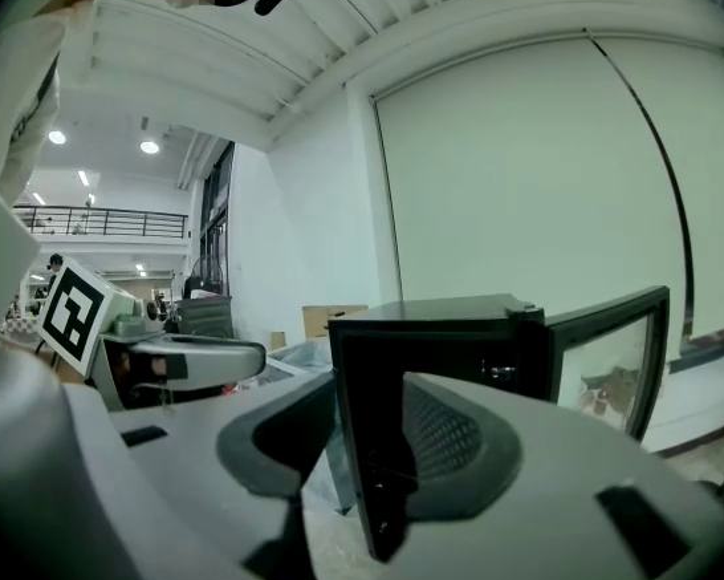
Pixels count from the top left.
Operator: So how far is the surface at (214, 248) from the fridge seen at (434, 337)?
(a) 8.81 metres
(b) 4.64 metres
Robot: b
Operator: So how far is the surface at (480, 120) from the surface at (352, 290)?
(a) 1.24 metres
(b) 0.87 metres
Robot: a
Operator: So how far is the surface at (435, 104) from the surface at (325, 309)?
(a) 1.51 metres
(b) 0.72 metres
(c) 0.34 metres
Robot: a
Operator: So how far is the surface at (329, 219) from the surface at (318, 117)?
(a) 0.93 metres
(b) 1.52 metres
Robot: a
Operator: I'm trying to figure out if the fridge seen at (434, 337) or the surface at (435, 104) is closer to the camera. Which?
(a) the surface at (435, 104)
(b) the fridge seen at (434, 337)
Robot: b
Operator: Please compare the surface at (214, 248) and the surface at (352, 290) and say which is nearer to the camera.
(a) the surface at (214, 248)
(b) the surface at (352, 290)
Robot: b
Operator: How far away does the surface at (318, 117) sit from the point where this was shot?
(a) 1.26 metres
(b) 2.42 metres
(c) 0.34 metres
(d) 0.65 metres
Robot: a
